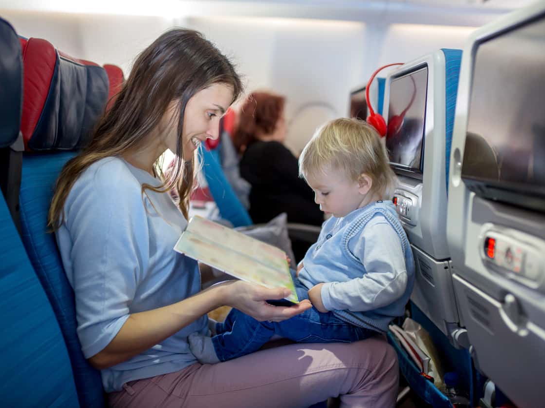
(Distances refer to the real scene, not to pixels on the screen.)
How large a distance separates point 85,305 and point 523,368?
862mm

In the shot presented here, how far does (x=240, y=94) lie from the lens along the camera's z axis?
1.20 meters

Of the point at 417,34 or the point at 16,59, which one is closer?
the point at 16,59

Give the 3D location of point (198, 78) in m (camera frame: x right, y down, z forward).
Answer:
(-0.19, -0.32, 1.00)

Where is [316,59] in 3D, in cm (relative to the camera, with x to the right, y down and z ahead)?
(46, -153, 418)

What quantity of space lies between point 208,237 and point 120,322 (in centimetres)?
29

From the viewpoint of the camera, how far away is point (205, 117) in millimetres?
1033

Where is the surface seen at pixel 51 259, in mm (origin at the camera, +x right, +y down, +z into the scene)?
(-497, 126, 878)

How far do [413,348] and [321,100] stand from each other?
3391 mm

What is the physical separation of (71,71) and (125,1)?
3.10 meters

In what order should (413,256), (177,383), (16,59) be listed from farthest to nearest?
1. (413,256)
2. (177,383)
3. (16,59)

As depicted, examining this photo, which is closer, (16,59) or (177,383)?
(16,59)

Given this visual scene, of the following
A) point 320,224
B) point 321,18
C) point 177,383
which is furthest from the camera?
point 321,18

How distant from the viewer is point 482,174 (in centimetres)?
72

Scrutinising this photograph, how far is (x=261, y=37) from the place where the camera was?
13.5 feet

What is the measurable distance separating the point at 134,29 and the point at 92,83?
3262 millimetres

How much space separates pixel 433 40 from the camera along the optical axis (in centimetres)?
419

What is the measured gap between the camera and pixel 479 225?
735 mm

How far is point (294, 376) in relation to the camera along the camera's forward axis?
3.31ft

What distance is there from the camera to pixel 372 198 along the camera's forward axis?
1204 mm

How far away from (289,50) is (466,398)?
12.4 feet

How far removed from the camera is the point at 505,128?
2.21ft

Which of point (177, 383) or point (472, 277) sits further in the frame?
point (177, 383)
